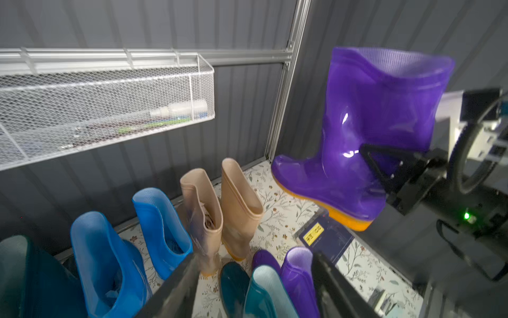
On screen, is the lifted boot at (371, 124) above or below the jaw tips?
The lifted boot at (371, 124) appears above the jaw tips in the camera image.
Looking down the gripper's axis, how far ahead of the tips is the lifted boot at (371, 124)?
It's 19 centimetres.
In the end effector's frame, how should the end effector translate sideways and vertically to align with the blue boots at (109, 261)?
Go 28 centimetres to the left and 24 centimetres down.
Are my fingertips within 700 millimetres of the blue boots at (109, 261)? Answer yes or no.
Yes.
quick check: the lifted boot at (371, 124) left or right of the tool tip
Confirmed: right.
